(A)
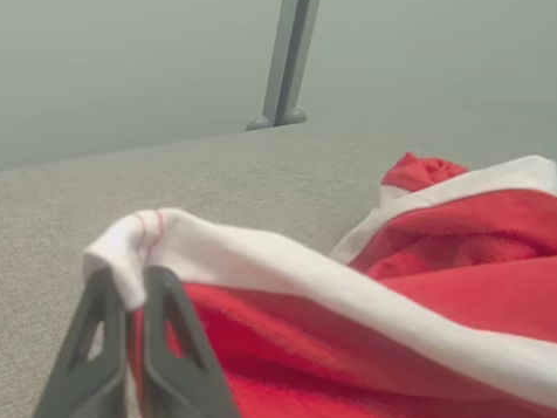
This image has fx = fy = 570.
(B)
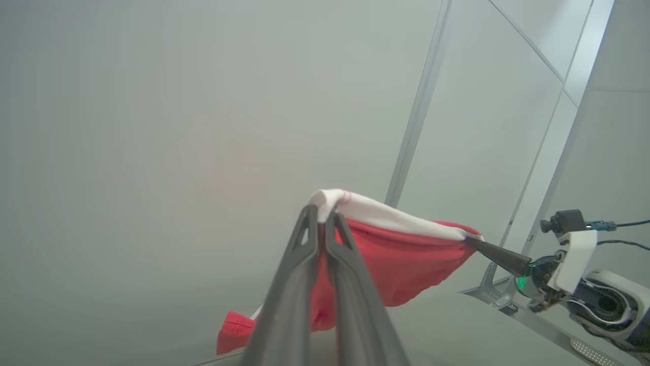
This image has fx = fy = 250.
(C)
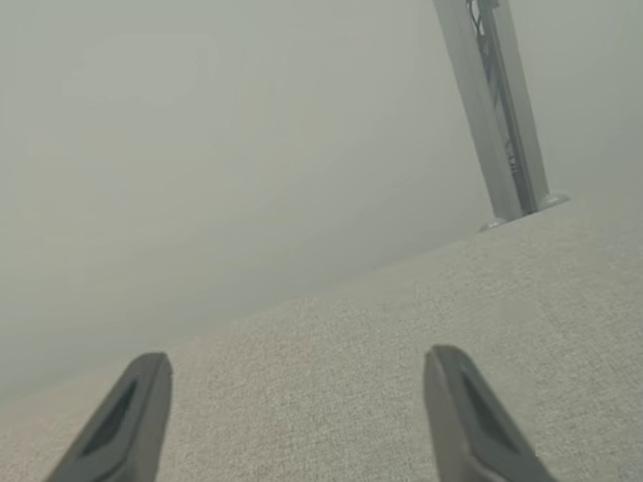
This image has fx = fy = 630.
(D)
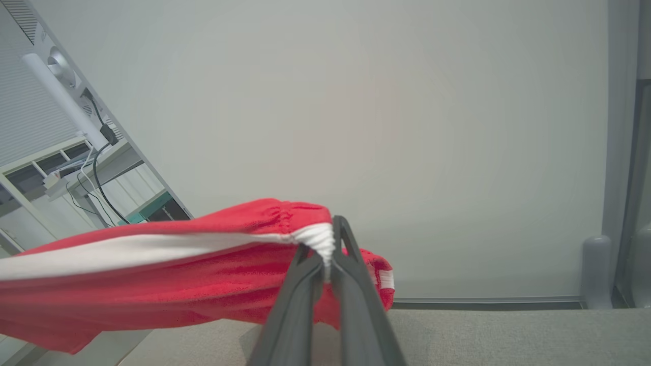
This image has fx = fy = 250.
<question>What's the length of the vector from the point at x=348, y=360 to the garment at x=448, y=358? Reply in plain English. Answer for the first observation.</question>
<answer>Estimated: 2.4 cm.</answer>
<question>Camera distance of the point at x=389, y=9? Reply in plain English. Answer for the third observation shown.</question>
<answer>About 70.3 cm.</answer>
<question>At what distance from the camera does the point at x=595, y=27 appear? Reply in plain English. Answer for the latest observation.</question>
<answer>The point at x=595, y=27 sits about 26.3 cm away.</answer>
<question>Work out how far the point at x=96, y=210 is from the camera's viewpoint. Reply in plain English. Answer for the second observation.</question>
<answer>The point at x=96, y=210 sits about 39.4 cm away.</answer>
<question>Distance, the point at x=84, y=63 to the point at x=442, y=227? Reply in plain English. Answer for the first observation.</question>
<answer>It comes to 54.9 cm.</answer>
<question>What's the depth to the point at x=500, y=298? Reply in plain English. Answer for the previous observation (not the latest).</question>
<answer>Its depth is about 38.4 cm.</answer>
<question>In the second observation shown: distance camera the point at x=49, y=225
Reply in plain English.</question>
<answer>Close to 36.6 cm.</answer>
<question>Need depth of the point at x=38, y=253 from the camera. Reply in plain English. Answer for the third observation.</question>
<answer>Roughly 78.4 cm.</answer>
